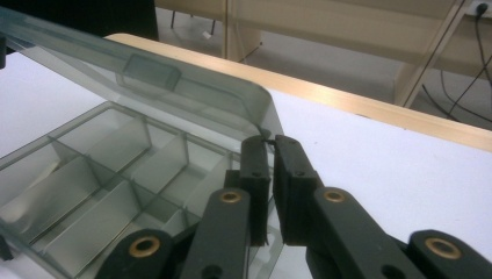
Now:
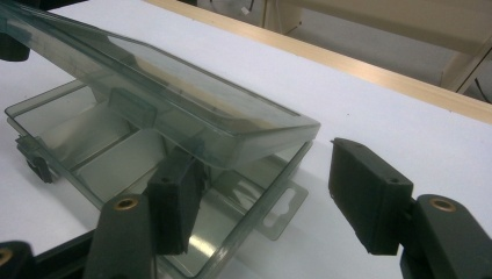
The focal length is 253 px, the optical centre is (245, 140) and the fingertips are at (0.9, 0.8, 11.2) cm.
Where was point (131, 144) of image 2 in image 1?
[111, 199]
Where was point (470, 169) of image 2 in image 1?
[429, 185]
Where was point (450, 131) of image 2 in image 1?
[408, 150]
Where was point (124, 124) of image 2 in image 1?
[93, 180]
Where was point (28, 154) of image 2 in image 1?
out of view
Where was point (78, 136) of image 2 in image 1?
[42, 202]
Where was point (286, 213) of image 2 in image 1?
[267, 261]
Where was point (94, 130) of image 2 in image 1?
[60, 193]
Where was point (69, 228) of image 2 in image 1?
out of view
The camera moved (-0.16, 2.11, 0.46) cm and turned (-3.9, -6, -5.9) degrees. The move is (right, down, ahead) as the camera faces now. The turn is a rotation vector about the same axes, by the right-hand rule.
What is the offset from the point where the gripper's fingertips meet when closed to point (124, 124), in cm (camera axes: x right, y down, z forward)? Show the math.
In image 1: (93, 180)
Lens distortion: small
With the camera's turn undone = (93, 180) rotated by (3.9, 6, 5.9) degrees = (126, 147)
Disparity in y = 147 − 124 = 23 px
Pixels from centre = 147 − 140 = 7 px
Depth = (focal length × move down − pixels from centre × move ahead) ÷ disparity = (253 × 2.11 − 7 × 0.46) ÷ 23 = (533.83 − 3.22) ÷ 23 = 530.61 ÷ 23 = 23.1 cm
Right of the camera = (x − centre x) × depth ÷ focal length = (124 − 245) × 23.1 ÷ 253 = -11.0 cm
Down from the camera = (y − centre y) × depth ÷ focal length = (124 − 140) × 23.1 ÷ 253 = -1.5 cm
Offset = (right, down, depth) − fingertips = (-11.0, -1.5, 23.1) − (0.9, 0.8, 11.2) = (-11.9, -2.3, 11.9) cm
Would closing now pinch that exact spot? no
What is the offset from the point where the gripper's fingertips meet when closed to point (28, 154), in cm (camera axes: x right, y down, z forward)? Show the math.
In image 1: out of view, so can't triangulate
Estimated depth ≈ 17.4 cm
Right of the camera ≈ -15.1 cm
Down from the camera ≈ 1.0 cm
Offset = (right, down, depth) − fingertips = (-15.1, 1.0, 17.4) − (0.9, 0.8, 11.2) = (-16.0, 0.2, 6.2) cm
Would closing now pinch that exact spot? no
